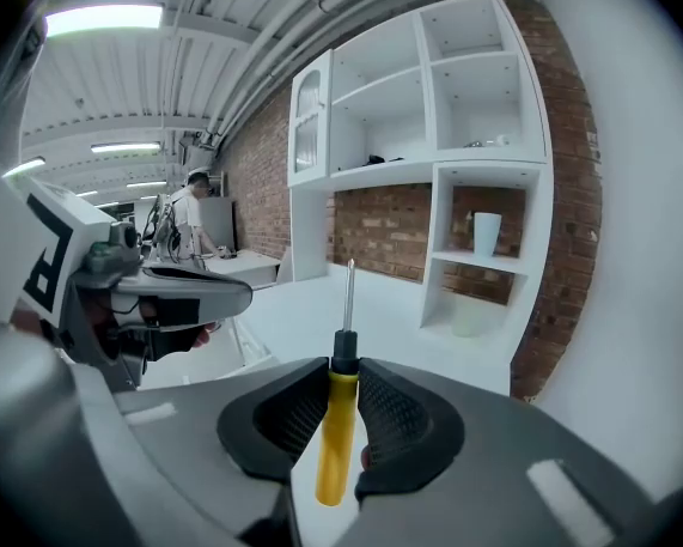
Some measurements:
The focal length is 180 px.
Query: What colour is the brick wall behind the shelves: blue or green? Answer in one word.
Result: Brown
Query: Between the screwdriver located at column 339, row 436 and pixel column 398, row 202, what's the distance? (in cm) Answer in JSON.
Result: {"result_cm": 91.0}
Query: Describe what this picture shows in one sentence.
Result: A gripper holds a yellow-handled screwdriver in front of a white desk and shelving unit against a brick wall, with a person standing in the background.
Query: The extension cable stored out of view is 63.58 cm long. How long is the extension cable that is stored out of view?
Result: The extension cable is 63.58 cm long.
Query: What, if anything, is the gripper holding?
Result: The gripper is holding a screwdriver with a yellow handle.
